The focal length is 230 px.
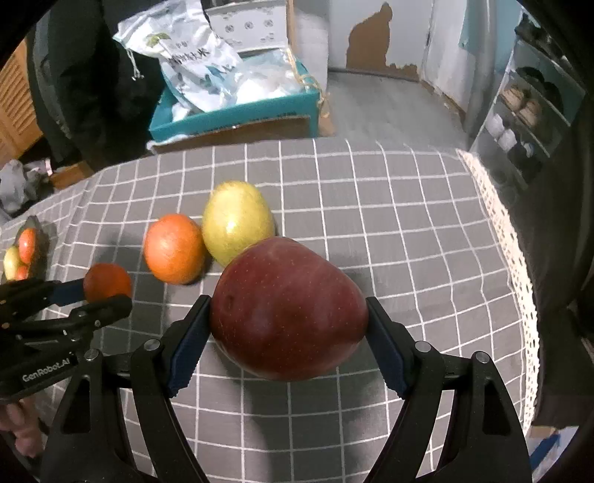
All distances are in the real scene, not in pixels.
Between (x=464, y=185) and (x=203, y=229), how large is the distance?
29.6 cm

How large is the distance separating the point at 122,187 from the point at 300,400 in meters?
0.34

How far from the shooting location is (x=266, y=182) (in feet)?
0.81

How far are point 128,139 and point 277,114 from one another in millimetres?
585

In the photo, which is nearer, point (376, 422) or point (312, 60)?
point (376, 422)

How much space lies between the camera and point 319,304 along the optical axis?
8.2cm

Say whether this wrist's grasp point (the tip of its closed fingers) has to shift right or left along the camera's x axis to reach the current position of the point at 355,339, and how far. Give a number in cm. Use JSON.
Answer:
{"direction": "right", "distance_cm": 2.8}

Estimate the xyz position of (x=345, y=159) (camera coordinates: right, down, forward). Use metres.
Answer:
(0.065, -0.092, 0.243)

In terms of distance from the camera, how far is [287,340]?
0.08m

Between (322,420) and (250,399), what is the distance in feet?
0.20

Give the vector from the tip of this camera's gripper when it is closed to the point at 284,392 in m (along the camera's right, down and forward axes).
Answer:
(-0.004, 0.087, 0.027)

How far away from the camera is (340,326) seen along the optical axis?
0.08 metres

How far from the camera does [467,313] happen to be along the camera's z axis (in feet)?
0.54

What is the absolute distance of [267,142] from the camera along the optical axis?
25.3 centimetres

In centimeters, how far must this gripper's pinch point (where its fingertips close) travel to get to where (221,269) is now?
10.7

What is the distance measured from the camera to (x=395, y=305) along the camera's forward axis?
185 millimetres

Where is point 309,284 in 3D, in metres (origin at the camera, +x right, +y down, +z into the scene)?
(0.008, 0.017, 0.085)

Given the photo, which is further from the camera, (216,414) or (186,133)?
(186,133)

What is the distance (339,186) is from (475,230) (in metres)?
0.17

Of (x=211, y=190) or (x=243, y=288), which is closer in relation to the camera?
(x=243, y=288)

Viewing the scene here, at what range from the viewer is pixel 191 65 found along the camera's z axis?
13.37 inches

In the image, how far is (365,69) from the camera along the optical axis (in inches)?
46.15

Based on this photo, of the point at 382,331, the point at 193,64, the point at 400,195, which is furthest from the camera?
the point at 193,64

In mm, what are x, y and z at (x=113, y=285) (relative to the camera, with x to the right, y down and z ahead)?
(-129, 33, 131)

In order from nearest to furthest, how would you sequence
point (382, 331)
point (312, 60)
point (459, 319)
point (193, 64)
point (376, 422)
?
1. point (382, 331)
2. point (376, 422)
3. point (459, 319)
4. point (193, 64)
5. point (312, 60)

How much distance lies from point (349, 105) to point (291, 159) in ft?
3.22

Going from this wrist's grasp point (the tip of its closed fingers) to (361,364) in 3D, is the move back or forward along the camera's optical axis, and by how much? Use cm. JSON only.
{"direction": "forward", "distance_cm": 3.5}
